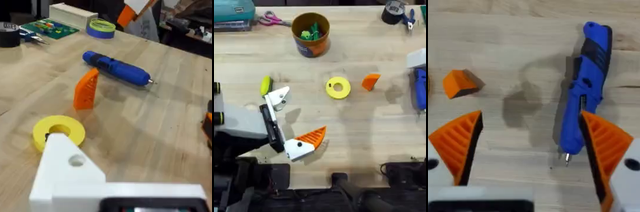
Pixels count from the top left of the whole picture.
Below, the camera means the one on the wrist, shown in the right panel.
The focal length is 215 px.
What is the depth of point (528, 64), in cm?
35.9
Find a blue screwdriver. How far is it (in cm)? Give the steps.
Location: (584, 88)
Opposite edges: (571, 154), (600, 24)
Apparent size = √((600 - 571)² + (154 - 24)²) = 133 px
Real size ≈ 20.0 cm
Depth = focal length · real size / apparent size = 215 · 20.0 / 133 = 32.3 cm
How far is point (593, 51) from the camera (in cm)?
31.8
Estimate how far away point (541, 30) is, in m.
0.352
